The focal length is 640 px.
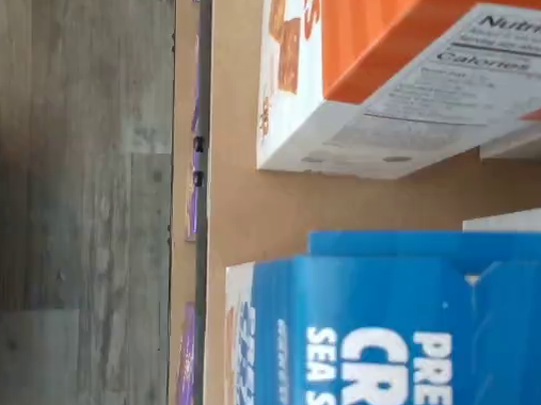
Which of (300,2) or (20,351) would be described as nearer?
(300,2)

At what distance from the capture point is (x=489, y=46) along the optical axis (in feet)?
0.478

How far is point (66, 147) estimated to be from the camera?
100.8cm

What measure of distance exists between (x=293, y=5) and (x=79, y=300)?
0.833 meters

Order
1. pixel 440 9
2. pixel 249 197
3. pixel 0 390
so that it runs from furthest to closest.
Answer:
pixel 0 390
pixel 249 197
pixel 440 9

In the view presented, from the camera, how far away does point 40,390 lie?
955mm

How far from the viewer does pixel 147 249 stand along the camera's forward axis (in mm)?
1010

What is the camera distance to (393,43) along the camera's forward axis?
148mm

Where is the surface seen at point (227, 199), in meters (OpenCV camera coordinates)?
(-0.021, -0.001, 0.317)

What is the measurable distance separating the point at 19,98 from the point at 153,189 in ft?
0.820

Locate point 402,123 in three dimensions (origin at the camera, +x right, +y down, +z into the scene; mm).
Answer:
(43, -26, 213)

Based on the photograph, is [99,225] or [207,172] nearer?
[207,172]

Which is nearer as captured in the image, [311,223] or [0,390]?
[311,223]

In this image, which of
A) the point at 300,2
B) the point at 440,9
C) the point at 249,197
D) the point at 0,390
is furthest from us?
the point at 0,390

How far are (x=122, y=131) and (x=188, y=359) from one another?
42.3 centimetres

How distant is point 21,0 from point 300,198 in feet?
2.869

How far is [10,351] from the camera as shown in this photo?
0.955m

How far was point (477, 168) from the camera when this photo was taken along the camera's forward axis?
33.9cm

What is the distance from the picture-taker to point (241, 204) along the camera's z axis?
31.8 cm

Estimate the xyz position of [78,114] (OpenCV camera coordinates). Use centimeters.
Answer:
(-30.5, -14.0, 101.8)

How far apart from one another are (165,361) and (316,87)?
857 mm

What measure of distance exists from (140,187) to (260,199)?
0.730 meters

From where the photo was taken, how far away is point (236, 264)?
1.027 feet
